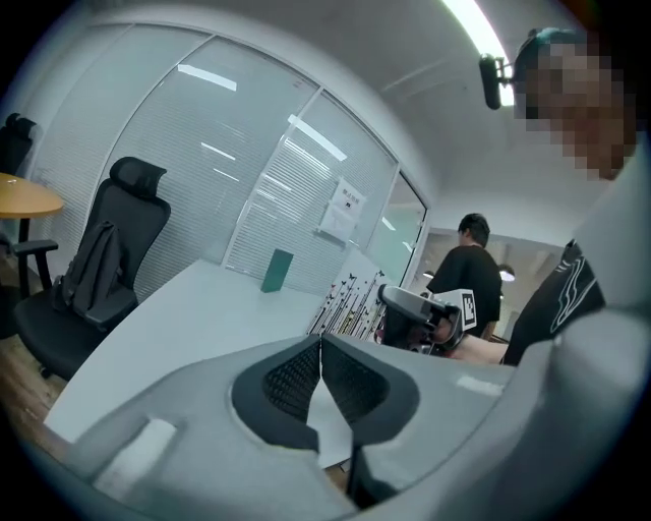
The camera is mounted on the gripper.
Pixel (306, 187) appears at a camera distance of 108.7 cm.
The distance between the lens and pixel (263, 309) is 63.2 cm.
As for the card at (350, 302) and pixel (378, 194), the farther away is pixel (378, 194).
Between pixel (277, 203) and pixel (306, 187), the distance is 25.5 cm.
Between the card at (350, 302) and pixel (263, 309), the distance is 55.9 cm.
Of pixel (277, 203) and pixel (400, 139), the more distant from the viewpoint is pixel (400, 139).
